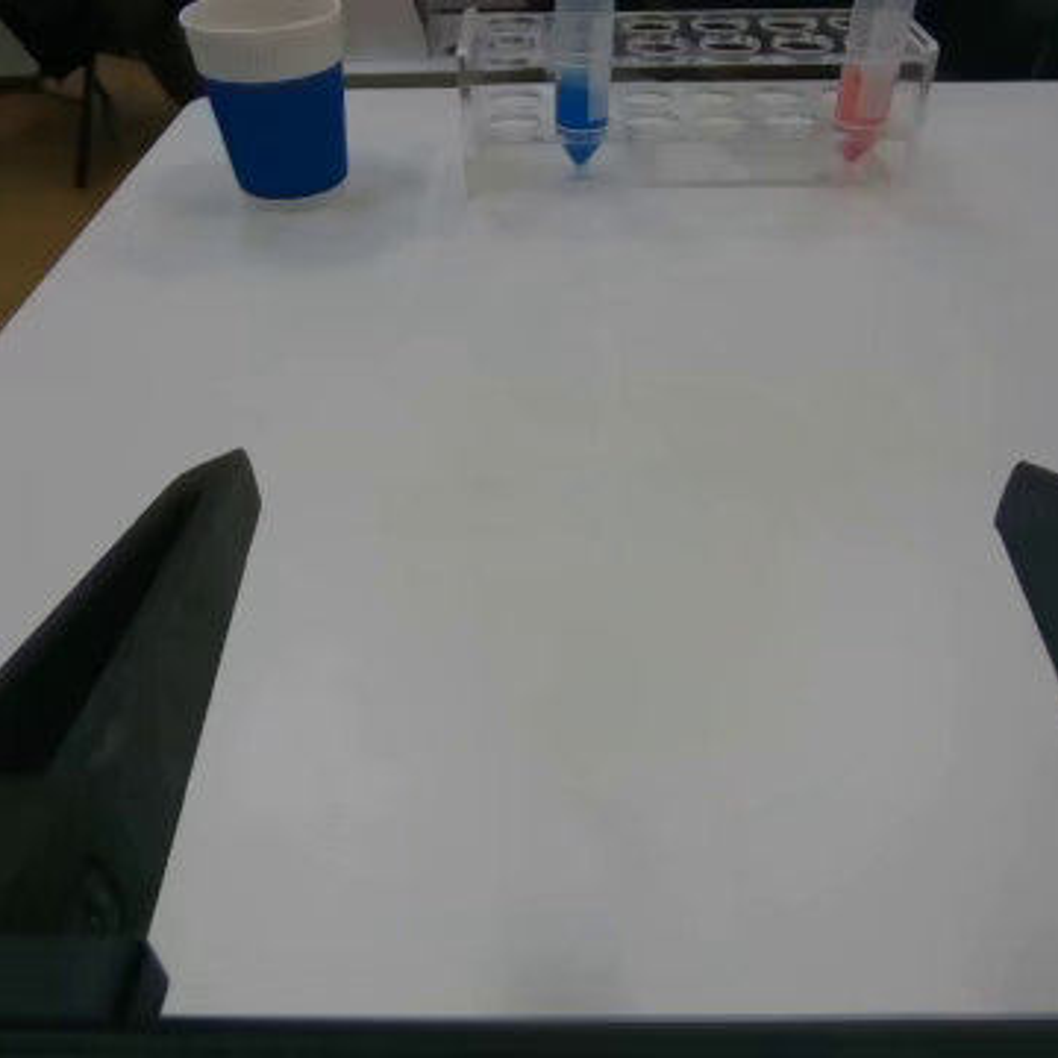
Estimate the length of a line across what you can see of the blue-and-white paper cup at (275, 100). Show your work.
Actual size ≈ 6.2 cm
Edges: (212, 102), (341, 98)
Size in pixels = √((341 − 212)² + (102 − 98)²) = 129 px
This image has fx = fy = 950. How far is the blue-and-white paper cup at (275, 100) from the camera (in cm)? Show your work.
Depth = focal length × actual size ÷ size in pixels = 950 × 6.2 ÷ 129 = 45.7 cm
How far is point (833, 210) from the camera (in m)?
0.49
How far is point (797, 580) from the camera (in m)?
0.30
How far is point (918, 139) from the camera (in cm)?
55.2
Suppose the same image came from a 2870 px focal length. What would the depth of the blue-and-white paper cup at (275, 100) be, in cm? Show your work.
Depth = focal length × actual size ÷ size in pixels = 2870 × 6.2 ÷ 129 = 137.9 cm
